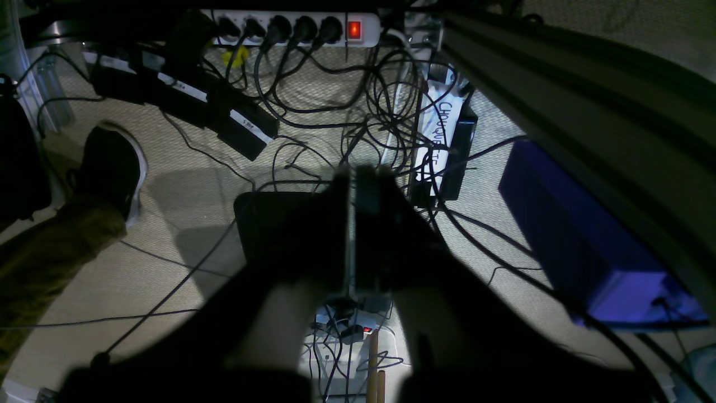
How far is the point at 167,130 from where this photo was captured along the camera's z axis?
556mm
